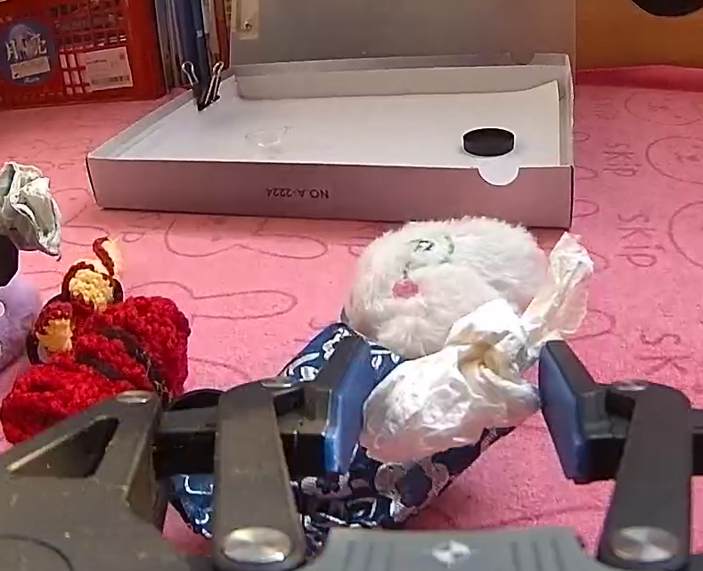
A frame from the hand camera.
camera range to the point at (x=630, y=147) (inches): 16
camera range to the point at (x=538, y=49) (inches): 20
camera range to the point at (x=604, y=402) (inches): 4
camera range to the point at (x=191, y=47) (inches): 25
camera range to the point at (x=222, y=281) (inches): 13
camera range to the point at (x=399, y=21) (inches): 21
